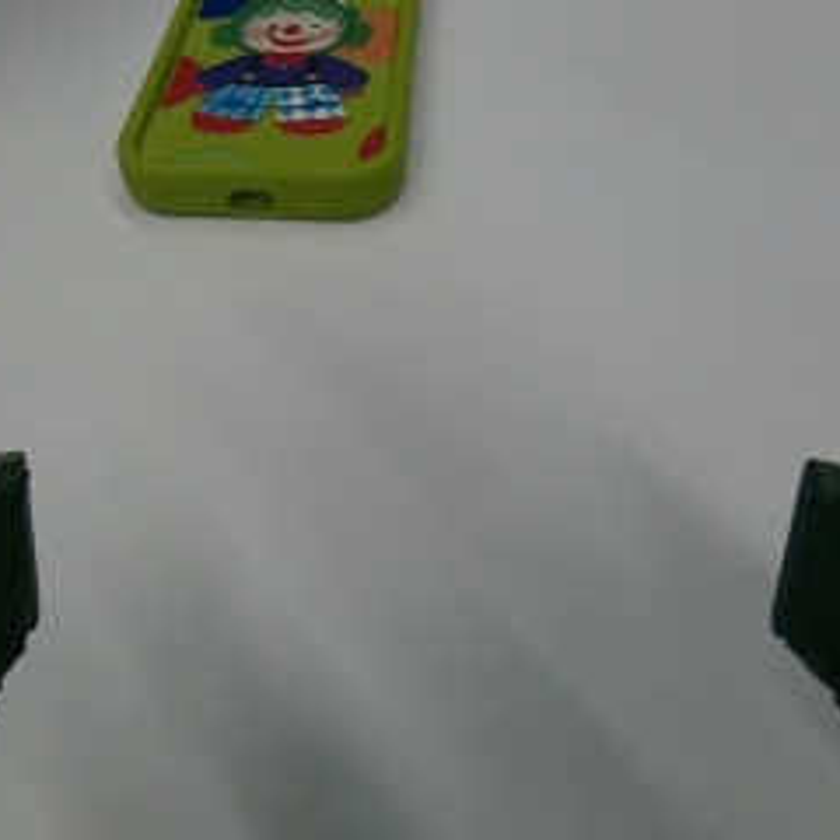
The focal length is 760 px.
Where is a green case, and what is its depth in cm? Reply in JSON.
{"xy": [264, 131], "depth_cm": 20.0}
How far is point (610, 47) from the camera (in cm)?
23.2
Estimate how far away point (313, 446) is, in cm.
15.7
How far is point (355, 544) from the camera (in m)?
0.14
